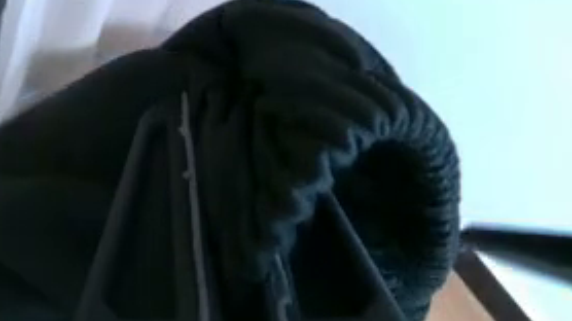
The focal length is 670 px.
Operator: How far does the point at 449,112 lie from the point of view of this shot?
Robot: Roughly 153.8cm from the viewpoint.
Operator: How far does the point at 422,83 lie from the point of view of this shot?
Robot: Roughly 155.4cm from the viewpoint.
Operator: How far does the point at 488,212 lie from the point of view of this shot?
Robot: Roughly 159.5cm from the viewpoint.
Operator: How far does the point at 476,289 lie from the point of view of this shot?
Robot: Roughly 171.2cm from the viewpoint.
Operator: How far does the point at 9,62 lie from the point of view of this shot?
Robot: Roughly 112.6cm from the viewpoint.
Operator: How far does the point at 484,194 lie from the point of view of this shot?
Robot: Roughly 157.9cm from the viewpoint.
